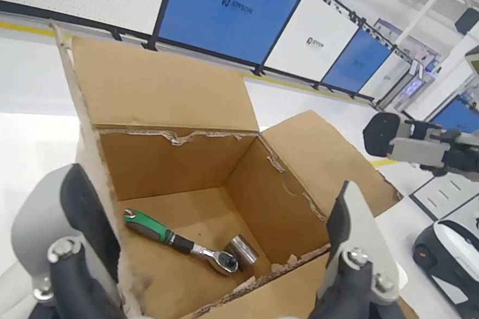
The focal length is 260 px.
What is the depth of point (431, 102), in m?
5.068
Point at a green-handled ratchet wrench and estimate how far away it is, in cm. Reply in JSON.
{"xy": [164, 235], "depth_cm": 39.3}
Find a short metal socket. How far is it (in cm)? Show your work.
Location: (244, 252)
Edge pixels: (231, 239), (253, 265)
Apparent size = sqrt((253 - 231)**2 + (265 - 239)**2) = 34 px
Actual size ~ 5.5 cm
Depth = focal length * actual size / apparent size = 260 * 5.5 / 34 = 42.1 cm
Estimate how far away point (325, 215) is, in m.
0.387
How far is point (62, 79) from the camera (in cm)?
158.8
